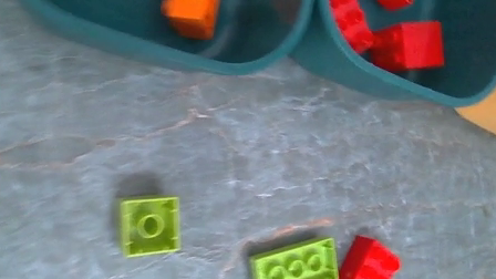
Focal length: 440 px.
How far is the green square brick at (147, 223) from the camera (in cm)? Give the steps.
Real size: about 3.4 cm
Opposite edges: (147, 195), (149, 254)
Size in the image = sqrt((149 - 147)^2 + (254 - 195)^2) = 59 px
Depth = focal length * real size / size in the image = 440 * 3.4 / 59 = 25.4 cm
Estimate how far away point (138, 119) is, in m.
0.27
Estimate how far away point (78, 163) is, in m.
0.25
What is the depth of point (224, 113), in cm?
28.8
